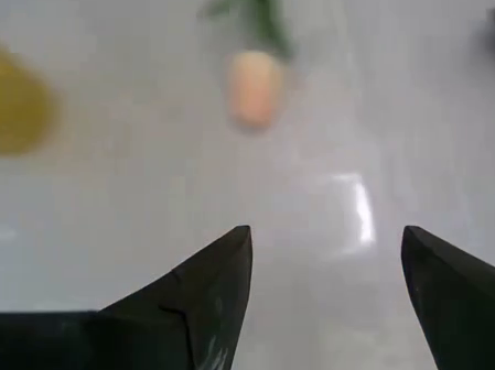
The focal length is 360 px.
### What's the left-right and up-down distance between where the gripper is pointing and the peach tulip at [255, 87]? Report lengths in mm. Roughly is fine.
Left 36 mm, up 33 mm.

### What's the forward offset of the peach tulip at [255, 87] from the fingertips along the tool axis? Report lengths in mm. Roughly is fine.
137 mm.

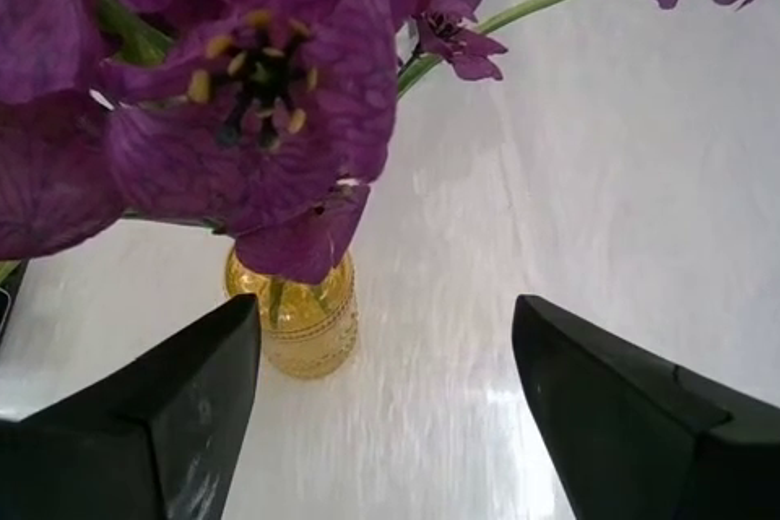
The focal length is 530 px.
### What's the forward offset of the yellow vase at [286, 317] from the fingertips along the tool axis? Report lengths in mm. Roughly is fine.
121 mm.

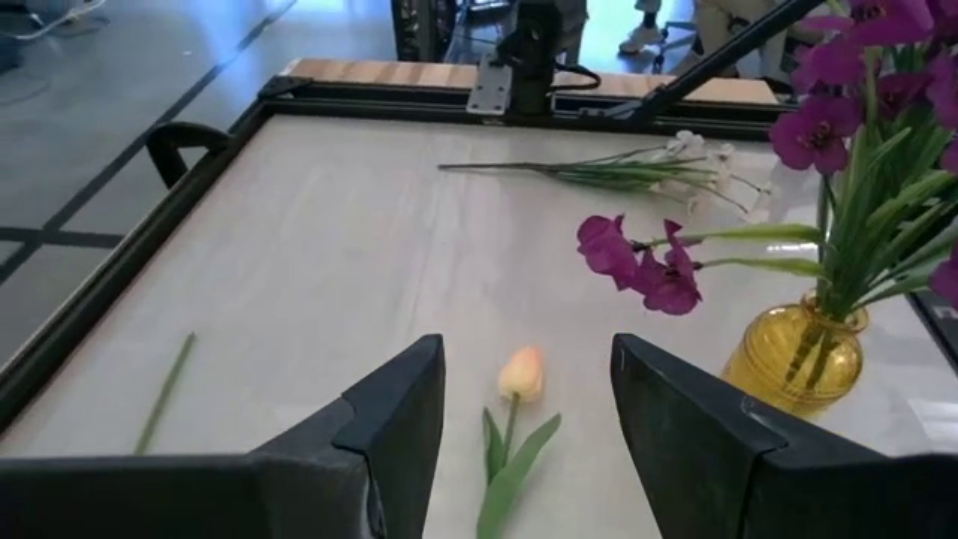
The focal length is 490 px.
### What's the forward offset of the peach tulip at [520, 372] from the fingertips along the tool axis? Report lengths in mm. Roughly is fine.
215 mm.

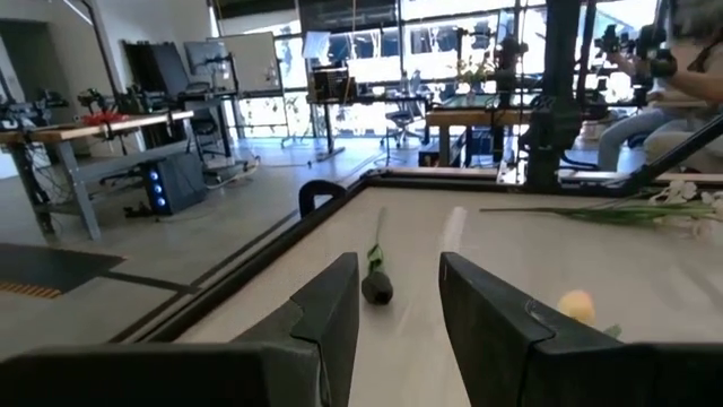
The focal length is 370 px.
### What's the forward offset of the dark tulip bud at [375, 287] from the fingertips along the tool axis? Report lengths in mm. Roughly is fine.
246 mm.

